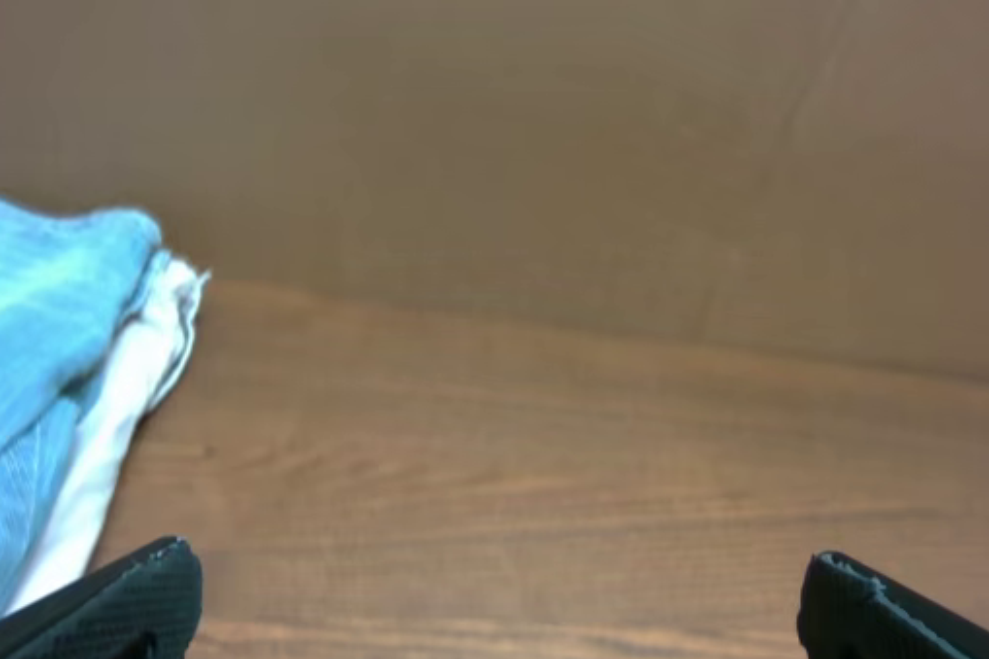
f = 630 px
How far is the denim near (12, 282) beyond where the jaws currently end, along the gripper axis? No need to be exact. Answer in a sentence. The axial distance from the jaws to the denim near (12, 282) is 27 centimeters.
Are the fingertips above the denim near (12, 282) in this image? No.
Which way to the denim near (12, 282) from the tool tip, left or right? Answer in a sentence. For alignment with the denim near (12, 282), the direction of travel is left.
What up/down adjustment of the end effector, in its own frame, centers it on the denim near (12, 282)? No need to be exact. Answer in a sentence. The up/down offset of the denim near (12, 282) from the tool axis, in the gripper's frame, is 5 centimeters down.
